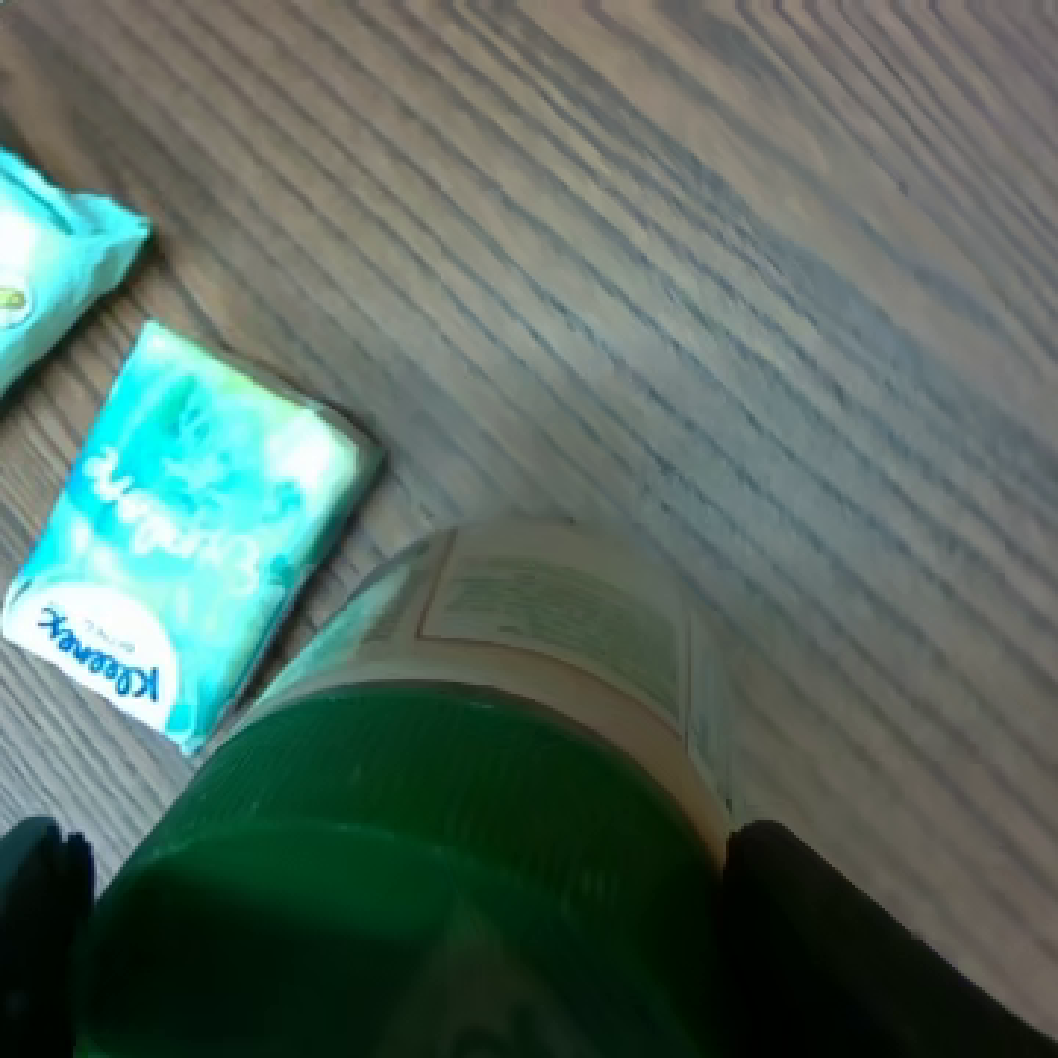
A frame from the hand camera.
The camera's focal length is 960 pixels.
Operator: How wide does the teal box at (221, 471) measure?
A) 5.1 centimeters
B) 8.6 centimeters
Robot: A
